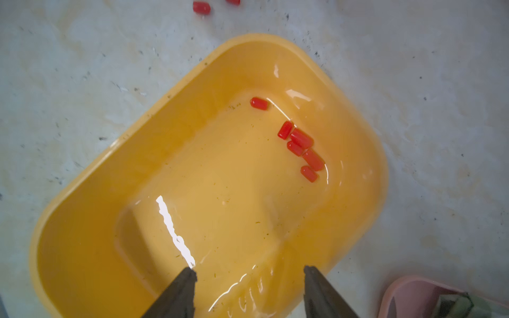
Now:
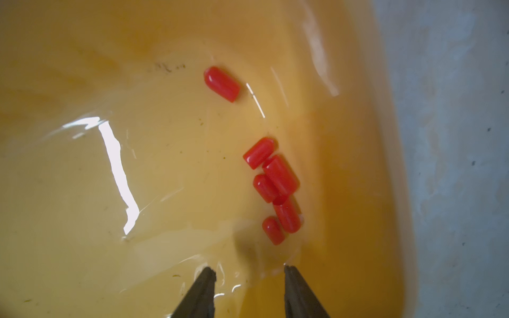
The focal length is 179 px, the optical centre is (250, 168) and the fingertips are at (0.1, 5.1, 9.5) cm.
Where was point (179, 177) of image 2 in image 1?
[246, 154]
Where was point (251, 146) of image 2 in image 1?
[280, 128]
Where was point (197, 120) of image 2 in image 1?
[250, 125]
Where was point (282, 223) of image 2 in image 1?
[312, 166]
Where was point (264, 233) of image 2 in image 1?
[303, 176]
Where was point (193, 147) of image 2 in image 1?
[250, 136]
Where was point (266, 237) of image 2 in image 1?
[305, 178]
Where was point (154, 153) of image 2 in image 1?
[232, 145]
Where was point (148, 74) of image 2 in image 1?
[226, 111]
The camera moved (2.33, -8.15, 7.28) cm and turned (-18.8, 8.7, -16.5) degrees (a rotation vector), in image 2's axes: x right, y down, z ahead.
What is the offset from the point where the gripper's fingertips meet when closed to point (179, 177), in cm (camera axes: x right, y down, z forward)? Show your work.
In image 1: (246, 154)
Lens distortion: small
Corrected for the turn = (246, 154) rotated by (18.8, -8.7, 16.5) degrees = (231, 86)
Shift in y = 86 - 177 = -91 px
Pixels from centre = 86 - 168 = -82 px
Depth = (focal length * move down - pixels from centre * move ahead) / shift = (179 * (-8.15) - (-82) * 7.28) / (-91) = (-1458.85 - (-596.96)) / (-91) = -861.89 / (-91) = 9.5 cm
Right of the camera = (x - centre x) * depth / focal length = (179 - 250) * 9.5 / 179 = -3.8 cm
Down from the camera = (y - centre y) * depth / focal length = (177 - 168) * 9.5 / 179 = 0.5 cm
From the fingertips = (right, down, depth) - fingertips = (-3.8, 0.5, 9.5) - (0.1, 5.1, 9.5) = (-3.9, -4.6, 0.0) cm
Would closing now pinch that exact spot? no
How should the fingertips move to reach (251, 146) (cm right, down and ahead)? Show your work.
In image 1: (280, 128)
Lens distortion: small
Corrected for the turn = (280, 128) rotated by (18.8, -8.7, 16.5) degrees = (275, 69)
Shift in y = 69 - 146 = -77 px
Pixels from centre = 69 - 168 = -99 px
Depth = (focal length * move down - pixels from centre * move ahead) / shift = (179 * (-8.15) - (-99) * 7.28) / (-77) = (-1458.85 - (-720.72)) / (-77) = -738.13 / (-77) = 9.6 cm
Right of the camera = (x - centre x) * depth / focal length = (251 - 250) * 9.6 / 179 = 0.1 cm
Down from the camera = (y - centre y) * depth / focal length = (146 - 168) * 9.6 / 179 = -1.2 cm
From the fingertips = (right, down, depth) - fingertips = (0.1, -1.2, 9.6) - (0.1, 5.1, 9.5) = (0.0, -6.3, 0.1) cm
Would closing now pinch that exact spot? no
